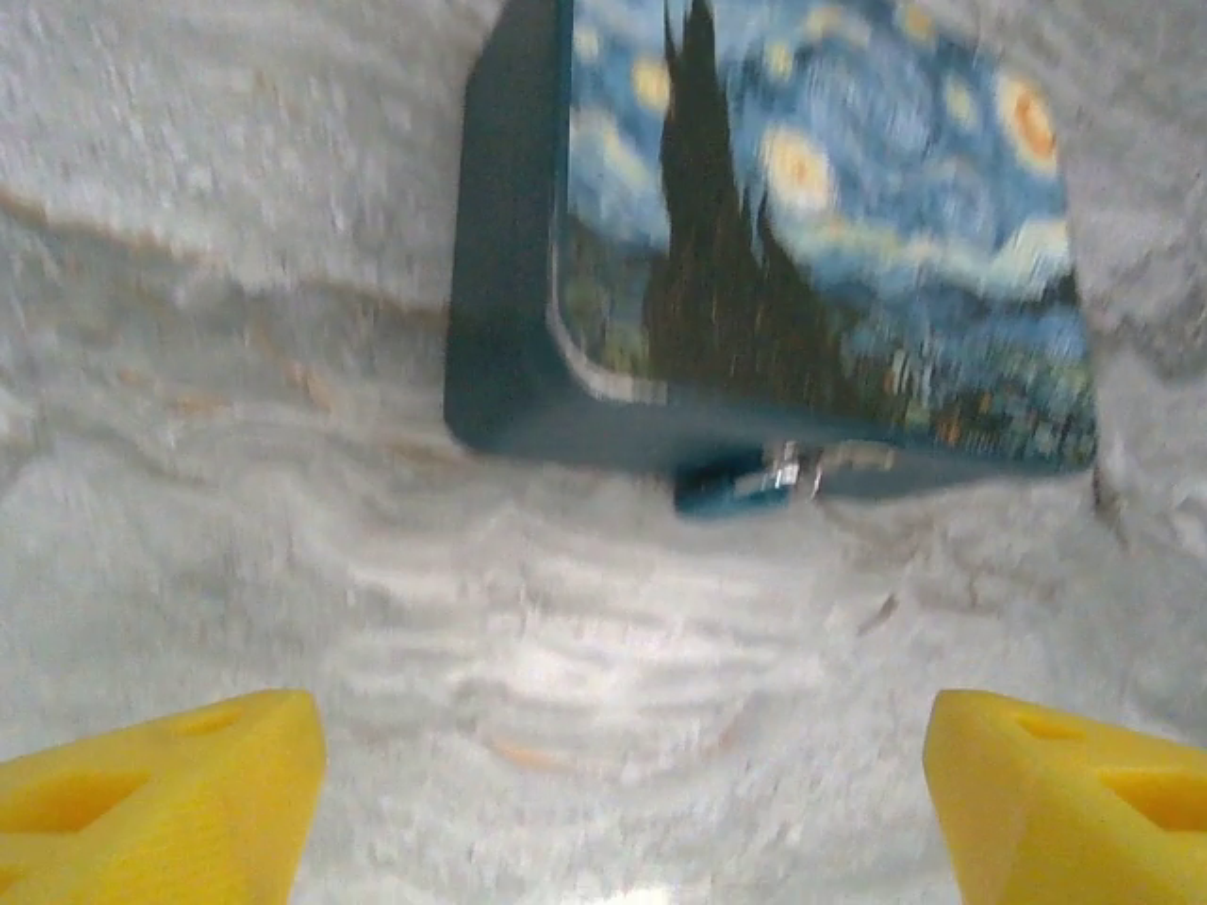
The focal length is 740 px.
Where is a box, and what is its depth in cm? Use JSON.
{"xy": [811, 227], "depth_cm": 16.9}
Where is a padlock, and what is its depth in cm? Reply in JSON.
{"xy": [740, 483], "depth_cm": 20.1}
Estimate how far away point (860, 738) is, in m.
0.243
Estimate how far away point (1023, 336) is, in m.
0.202
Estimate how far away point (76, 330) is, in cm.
15.9
